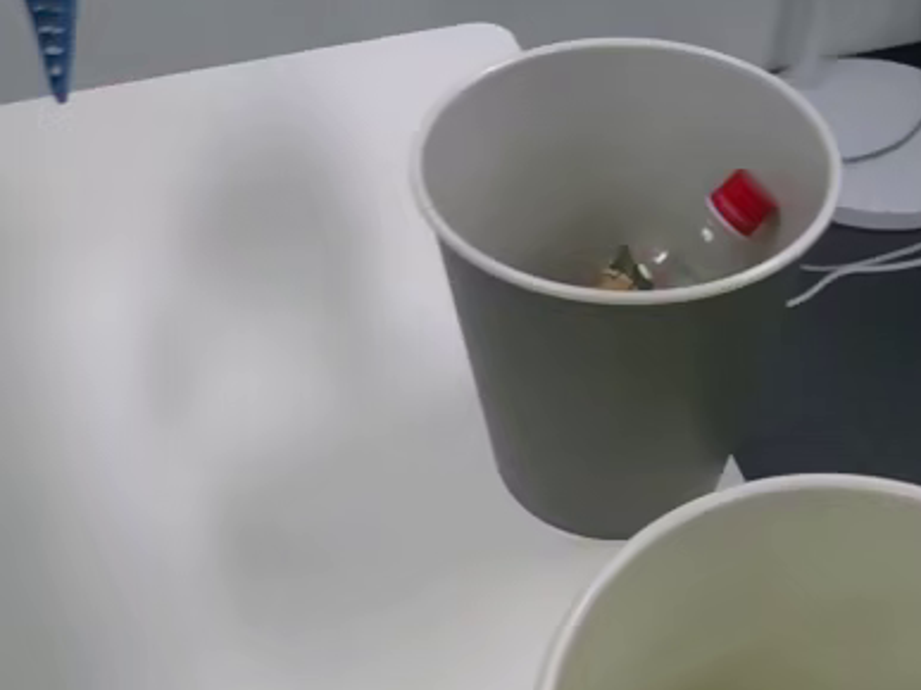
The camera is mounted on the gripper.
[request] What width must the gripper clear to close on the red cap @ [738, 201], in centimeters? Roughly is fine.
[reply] It measures about 3 cm.
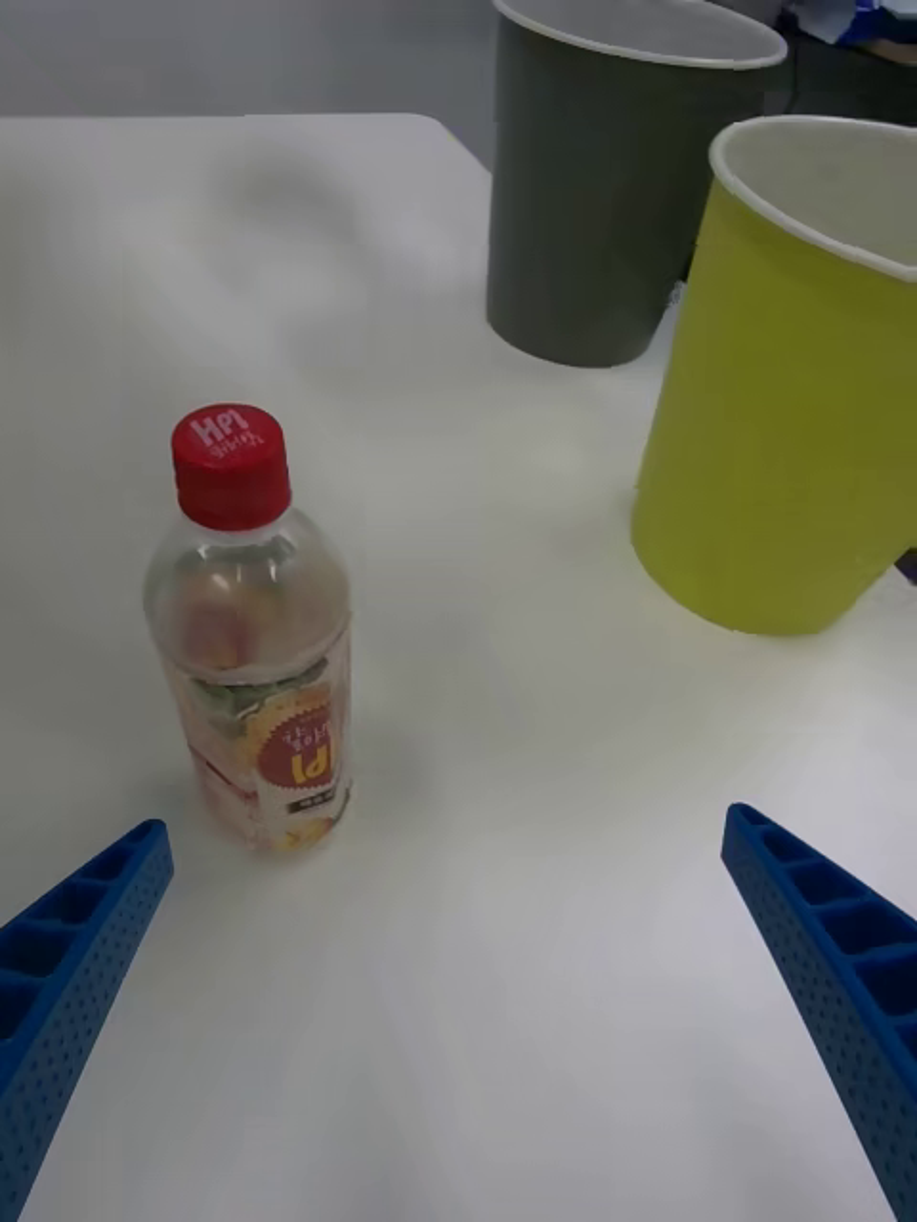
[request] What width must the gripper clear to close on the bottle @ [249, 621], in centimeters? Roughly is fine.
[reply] It measures about 6 cm.
